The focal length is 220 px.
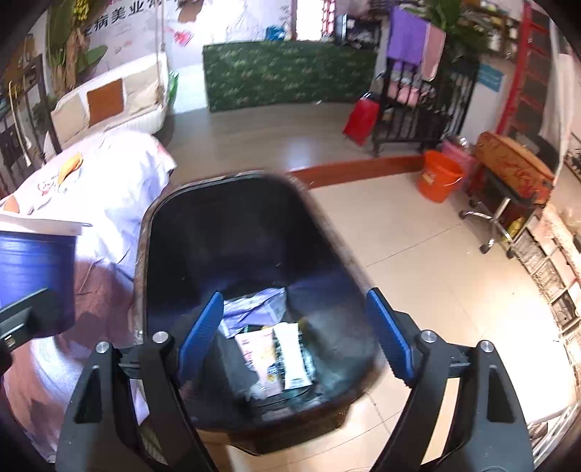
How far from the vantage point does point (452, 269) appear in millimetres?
912

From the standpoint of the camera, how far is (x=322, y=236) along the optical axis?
0.787 feet

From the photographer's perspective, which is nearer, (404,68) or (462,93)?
(404,68)

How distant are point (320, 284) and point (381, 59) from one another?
2.822 m

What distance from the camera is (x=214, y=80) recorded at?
1.656 meters

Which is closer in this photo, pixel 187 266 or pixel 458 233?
pixel 187 266

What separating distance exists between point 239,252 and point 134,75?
6.143 ft

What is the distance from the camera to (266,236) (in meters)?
0.363

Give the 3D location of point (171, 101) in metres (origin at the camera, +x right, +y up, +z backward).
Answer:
(-1.363, 1.487, -1.881)

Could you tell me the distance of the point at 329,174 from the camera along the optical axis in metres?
1.264

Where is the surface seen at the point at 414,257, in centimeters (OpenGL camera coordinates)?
(57.5, -10.8, -96.2)

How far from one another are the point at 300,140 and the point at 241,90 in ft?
3.406

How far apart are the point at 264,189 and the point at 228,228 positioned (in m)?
0.084

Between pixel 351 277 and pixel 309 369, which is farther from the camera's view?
pixel 309 369

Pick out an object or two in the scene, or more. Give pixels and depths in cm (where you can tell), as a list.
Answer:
- towel rack [417,94]: 106.6 cm
- black bin [254,232]: 35.5 cm
- white wicker sofa [108,105]

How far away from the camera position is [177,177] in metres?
1.112

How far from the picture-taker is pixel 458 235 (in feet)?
3.516

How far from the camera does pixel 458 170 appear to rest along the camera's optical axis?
1.152 m
